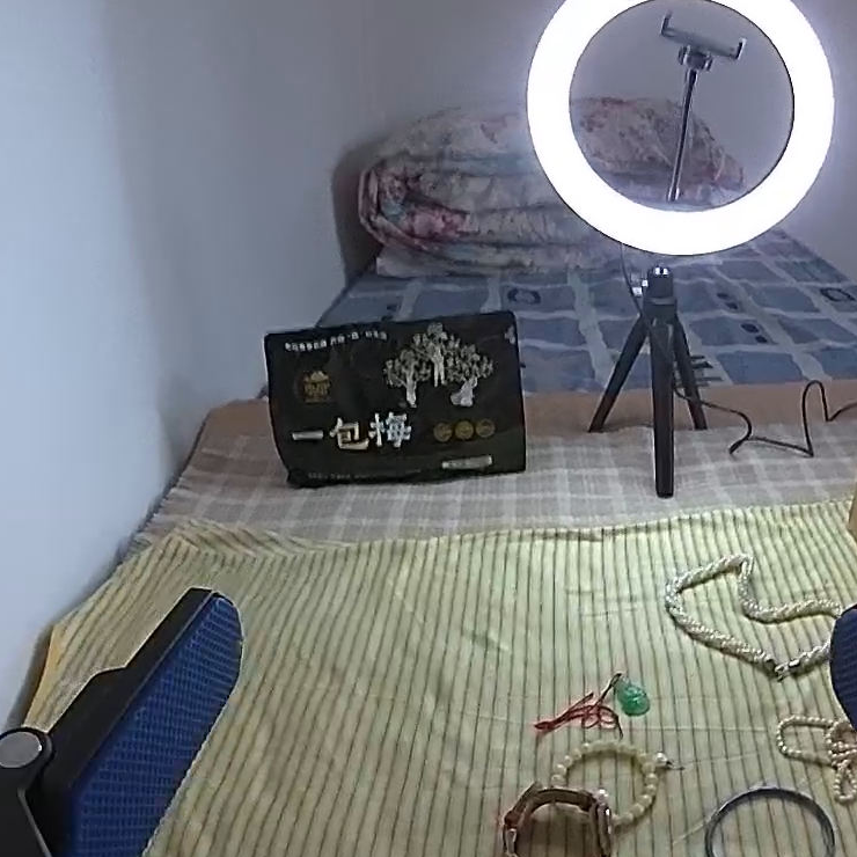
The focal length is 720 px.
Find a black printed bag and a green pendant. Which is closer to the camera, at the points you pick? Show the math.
Black printed bag: at (401, 400), depth ≈ 65.0 cm
Green pendant: at (636, 700), depth ≈ 41.5 cm
Comparison: 41.5 < 65.0
Answer: green pendant
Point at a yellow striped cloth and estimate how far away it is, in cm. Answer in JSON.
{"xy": [341, 709], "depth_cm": 40.9}
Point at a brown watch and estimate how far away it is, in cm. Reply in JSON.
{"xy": [559, 839], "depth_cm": 32.9}
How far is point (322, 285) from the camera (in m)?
1.238
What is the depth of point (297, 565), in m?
0.539
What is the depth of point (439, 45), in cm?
162.0
